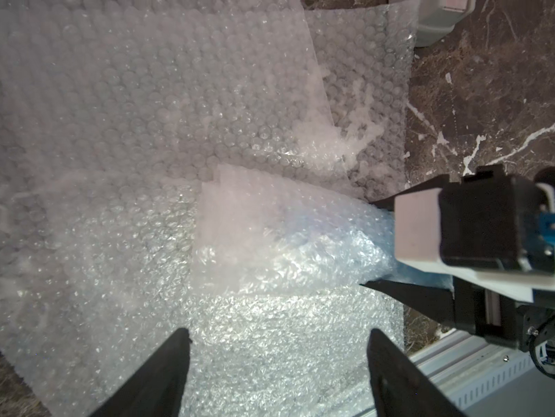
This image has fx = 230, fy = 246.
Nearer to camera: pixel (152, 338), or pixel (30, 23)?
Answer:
pixel (30, 23)
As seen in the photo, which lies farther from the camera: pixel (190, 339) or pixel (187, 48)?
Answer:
pixel (190, 339)
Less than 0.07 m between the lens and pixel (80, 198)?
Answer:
no
